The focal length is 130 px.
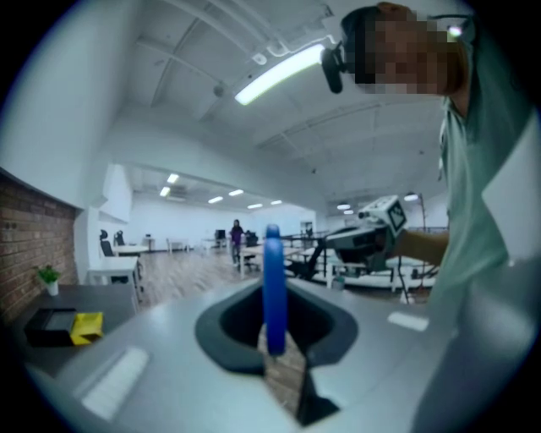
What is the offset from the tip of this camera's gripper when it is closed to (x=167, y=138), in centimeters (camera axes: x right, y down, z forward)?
(-163.9, -129.8, 136.8)

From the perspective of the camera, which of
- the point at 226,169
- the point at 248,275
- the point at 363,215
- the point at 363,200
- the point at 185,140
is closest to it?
the point at 363,215

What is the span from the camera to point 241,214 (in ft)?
21.58

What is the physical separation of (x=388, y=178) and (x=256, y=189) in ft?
20.57

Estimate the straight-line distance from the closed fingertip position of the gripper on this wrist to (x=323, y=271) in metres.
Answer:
2.98

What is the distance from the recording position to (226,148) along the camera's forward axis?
2.41 m

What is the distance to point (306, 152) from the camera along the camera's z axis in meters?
3.52

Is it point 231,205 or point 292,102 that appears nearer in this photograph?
point 292,102

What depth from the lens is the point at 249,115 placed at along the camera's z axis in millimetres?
2135

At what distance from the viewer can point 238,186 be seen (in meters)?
2.68

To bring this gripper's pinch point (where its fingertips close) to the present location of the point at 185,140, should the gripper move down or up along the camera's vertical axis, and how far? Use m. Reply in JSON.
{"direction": "up", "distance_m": 1.351}

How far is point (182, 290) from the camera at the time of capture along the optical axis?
79.35 inches

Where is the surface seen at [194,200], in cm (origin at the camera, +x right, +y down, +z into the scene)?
(-390.0, -88.7, 586.2)

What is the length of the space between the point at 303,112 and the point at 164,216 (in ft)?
22.57

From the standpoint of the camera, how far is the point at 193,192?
5.83 metres

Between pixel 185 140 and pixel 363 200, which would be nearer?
pixel 185 140

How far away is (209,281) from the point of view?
2623 millimetres

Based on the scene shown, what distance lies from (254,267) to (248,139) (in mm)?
3589

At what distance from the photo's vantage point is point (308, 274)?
7.151 ft

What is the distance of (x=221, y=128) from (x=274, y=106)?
1.16m

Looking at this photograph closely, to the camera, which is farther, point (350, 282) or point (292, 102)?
point (350, 282)

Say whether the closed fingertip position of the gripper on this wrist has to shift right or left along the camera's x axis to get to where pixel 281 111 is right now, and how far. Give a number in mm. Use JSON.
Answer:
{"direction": "right", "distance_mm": 171}

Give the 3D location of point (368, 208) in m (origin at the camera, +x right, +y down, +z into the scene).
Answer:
(0.228, -0.021, 0.257)

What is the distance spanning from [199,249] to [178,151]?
17.743 ft

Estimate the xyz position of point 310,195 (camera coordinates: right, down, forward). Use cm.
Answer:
(186.6, -104.4, 593.0)

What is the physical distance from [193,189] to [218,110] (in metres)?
4.72

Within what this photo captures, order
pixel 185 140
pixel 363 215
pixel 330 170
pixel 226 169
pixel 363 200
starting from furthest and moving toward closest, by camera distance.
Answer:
1. pixel 363 200
2. pixel 330 170
3. pixel 226 169
4. pixel 185 140
5. pixel 363 215
